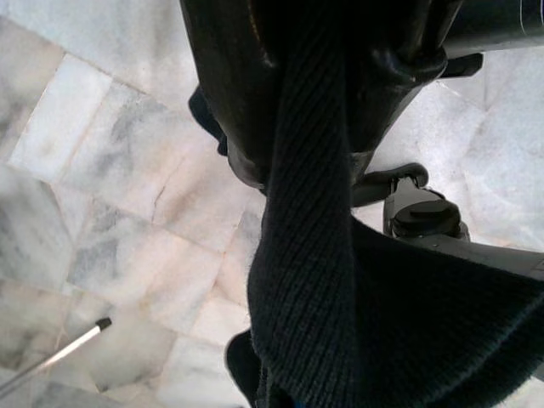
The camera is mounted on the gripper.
> Say how far the spot at (497, 174) is from the spot at (40, 101). (Unit: mm) Just the number.
994
> the spot at (179, 72) vs the spot at (108, 229), which is further away
spot at (108, 229)
> Can you tell how far the spot at (497, 174) is from the camera in mm? Just the number.
707
> Which one's nearer, the spot at (522, 19) or the spot at (205, 371)?
spot at (522, 19)
> From the camera, how far is the spot at (42, 118) in mm? Just the number.
749
